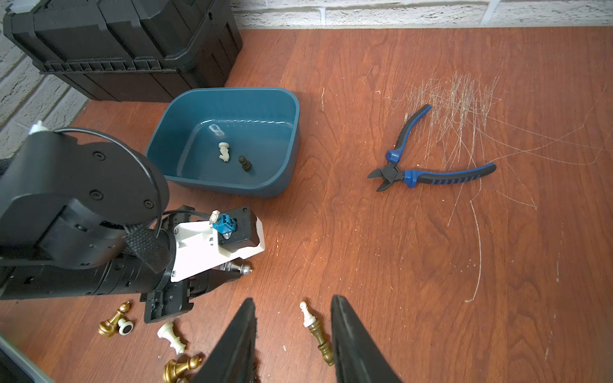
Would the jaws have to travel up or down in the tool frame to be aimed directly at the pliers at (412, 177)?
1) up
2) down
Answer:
2
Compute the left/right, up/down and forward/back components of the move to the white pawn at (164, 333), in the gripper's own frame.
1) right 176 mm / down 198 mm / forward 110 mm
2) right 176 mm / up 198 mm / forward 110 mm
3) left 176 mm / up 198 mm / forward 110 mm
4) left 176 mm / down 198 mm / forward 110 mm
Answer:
4
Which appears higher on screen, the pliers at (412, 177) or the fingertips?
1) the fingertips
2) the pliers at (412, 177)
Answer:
2
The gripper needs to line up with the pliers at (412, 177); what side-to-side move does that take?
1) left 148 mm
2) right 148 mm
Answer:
2
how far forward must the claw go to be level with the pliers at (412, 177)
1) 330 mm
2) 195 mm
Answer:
2
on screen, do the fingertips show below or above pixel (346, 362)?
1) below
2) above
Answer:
2
